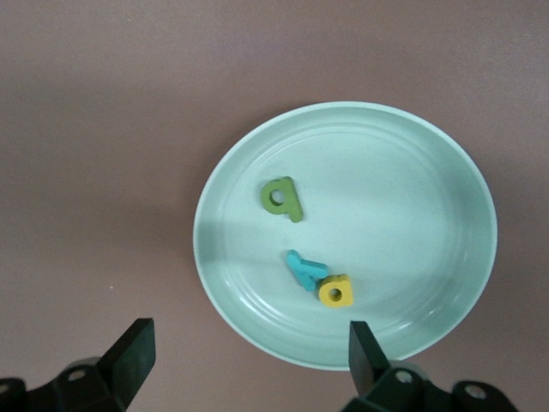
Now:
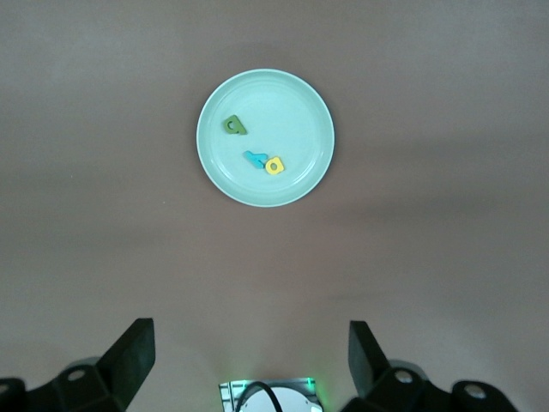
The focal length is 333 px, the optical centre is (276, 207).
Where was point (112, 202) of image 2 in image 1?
[17, 263]
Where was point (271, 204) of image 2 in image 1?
[309, 363]
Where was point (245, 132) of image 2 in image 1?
[300, 216]
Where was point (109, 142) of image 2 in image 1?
[28, 159]
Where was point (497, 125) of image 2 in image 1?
out of view
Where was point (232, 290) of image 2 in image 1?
out of view
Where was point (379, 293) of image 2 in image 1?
out of view
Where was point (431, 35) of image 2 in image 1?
out of view
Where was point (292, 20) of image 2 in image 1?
[487, 11]
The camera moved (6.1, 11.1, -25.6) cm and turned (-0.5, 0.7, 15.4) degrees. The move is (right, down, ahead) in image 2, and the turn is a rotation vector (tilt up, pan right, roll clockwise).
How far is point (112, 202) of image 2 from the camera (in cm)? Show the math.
In image 1: (17, 263)
Lens distortion: small
Without the rotation = (17, 263) rotated by (0.5, -0.7, -15.4) degrees = (35, 328)
Disparity in y = 328 - 202 = 126 px
Pixels from centre = 328 - 207 = 121 px
Depth = (focal length × move down - pixels from centre × move ahead) / disparity = (333 × 11.1 - 121 × (-25.6)) / 126 = (3696.3 - (-3097.6)) / 126 = 6793.9 / 126 = 53.9 cm
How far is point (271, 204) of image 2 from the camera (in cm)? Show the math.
In image 1: (309, 363)
Lens distortion: small
Without the rotation = (309, 363) rotated by (0.5, -0.7, -15.4) degrees = (344, 346)
Disparity in y = 346 - 204 = 142 px
Pixels from centre = 346 - 207 = 139 px
Depth = (focal length × move down - pixels from centre × move ahead) / disparity = (333 × 11.1 - 139 × (-25.6)) / 142 = (3696.3 - (-3558.4)) / 142 = 7254.7 / 142 = 51.1 cm
